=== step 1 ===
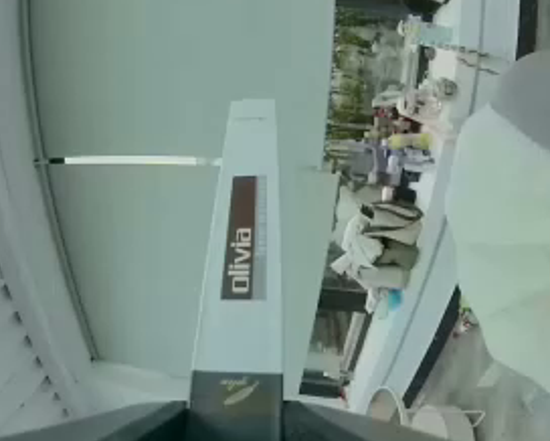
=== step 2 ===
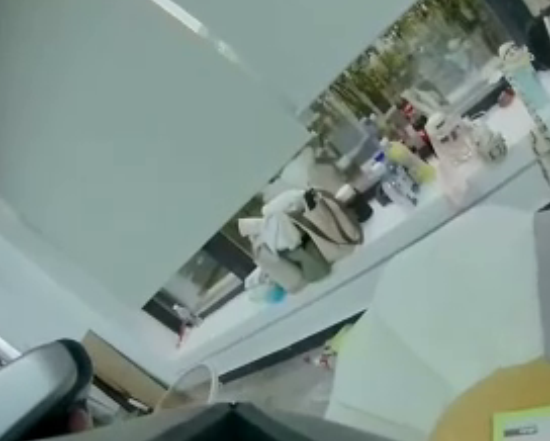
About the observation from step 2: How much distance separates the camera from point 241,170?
The z-distance from the camera to point 241,170 is 1.32 metres.
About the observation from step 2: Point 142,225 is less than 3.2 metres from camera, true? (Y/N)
Y
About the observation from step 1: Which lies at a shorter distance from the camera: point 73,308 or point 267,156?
Between point 73,308 and point 267,156, the one that comes first in depth is point 267,156.
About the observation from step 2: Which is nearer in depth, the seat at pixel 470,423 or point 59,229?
Of the seat at pixel 470,423 and point 59,229, the shallower in depth is the seat at pixel 470,423.
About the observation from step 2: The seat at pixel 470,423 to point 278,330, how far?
The distance from the seat at pixel 470,423 to point 278,330 is 1.07 metres.
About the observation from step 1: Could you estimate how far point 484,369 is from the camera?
In camera coordinates, point 484,369 has a depth of 1.26 metres.
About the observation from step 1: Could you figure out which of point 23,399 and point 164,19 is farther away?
As for point 23,399 and point 164,19, the farther away is point 23,399.
